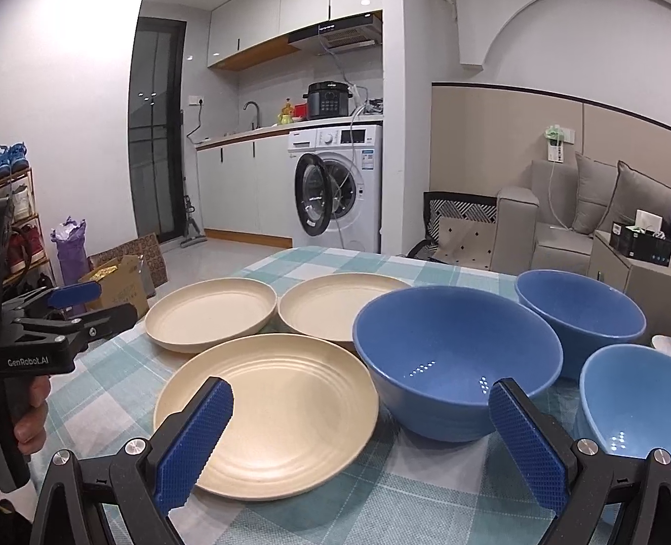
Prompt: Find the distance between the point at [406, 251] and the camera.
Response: 1825 mm

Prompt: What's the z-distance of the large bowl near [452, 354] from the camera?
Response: 283 mm

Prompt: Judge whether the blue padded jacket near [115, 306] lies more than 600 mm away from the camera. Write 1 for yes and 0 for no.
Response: not in view

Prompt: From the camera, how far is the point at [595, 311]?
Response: 292 mm

